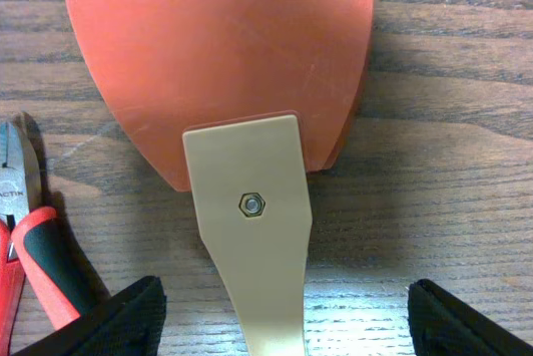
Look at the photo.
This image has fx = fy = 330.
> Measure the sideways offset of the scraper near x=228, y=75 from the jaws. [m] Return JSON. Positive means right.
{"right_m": -0.017}
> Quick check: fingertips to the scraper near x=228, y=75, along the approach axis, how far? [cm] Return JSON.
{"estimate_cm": 2.9}
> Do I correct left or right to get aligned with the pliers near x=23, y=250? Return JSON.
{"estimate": "left"}
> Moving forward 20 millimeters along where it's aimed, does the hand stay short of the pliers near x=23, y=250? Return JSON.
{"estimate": false}
